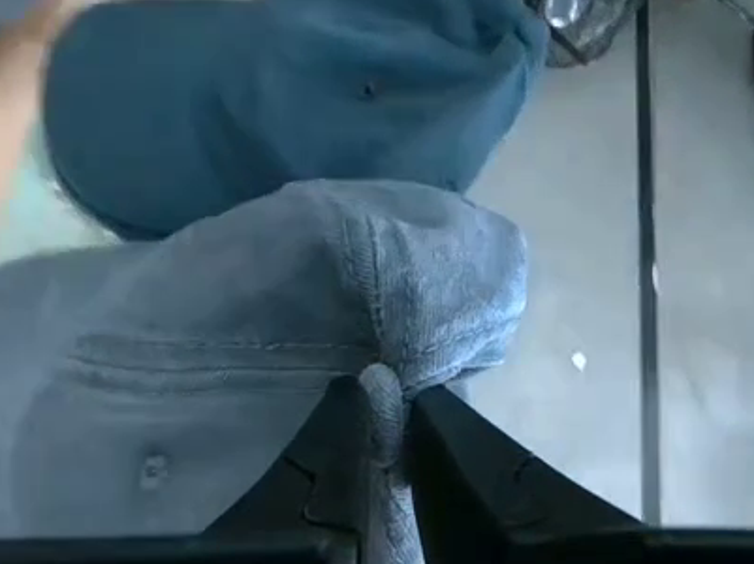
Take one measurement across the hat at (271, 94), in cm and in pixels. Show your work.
True span ≈ 22.7 cm
Endpoints: (46, 128), (543, 54)
Span in pixels = √((543 − 46)² + (128 − 54)²) = 502 px
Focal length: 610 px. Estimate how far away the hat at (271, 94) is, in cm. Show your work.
Depth = focal length × true span / span in pixels = 610 × 22.7 / 502 = 27.6 cm
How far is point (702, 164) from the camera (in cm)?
240.4
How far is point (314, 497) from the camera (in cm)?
6.4
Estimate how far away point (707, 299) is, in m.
2.14
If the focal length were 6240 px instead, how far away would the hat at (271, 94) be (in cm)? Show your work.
Depth = focal length × true span / span in pixels = 6240 × 22.7 / 502 = 282.2 cm
